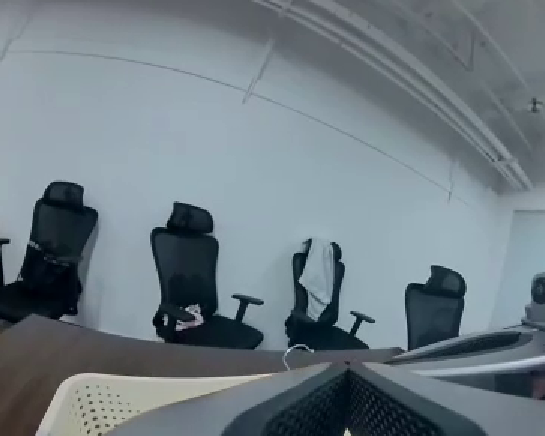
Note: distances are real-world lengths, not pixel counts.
### Please determine how far apart the spot at pixel (304, 244) and the spot at pixel (416, 236) are. Round it.
1.3 meters

### Does the camera see the spot at pixel (356, 188) from a shorter distance than the spot at pixel (325, 299)? True or false?
false

### How far does the camera sit from the spot at pixel (304, 244)? Round it.
1.8 meters

### Give the depth of the spot at pixel (526, 71) relative to the camera. Round it.
1.4 meters

### How far away does the spot at pixel (497, 104) sit from the point where this was shot? Round it.
1.7 meters

### distance camera the spot at pixel (416, 236)
Round it.
2.1 meters

### Depth reading at the spot at pixel (251, 209)? Round it.
1.8 meters

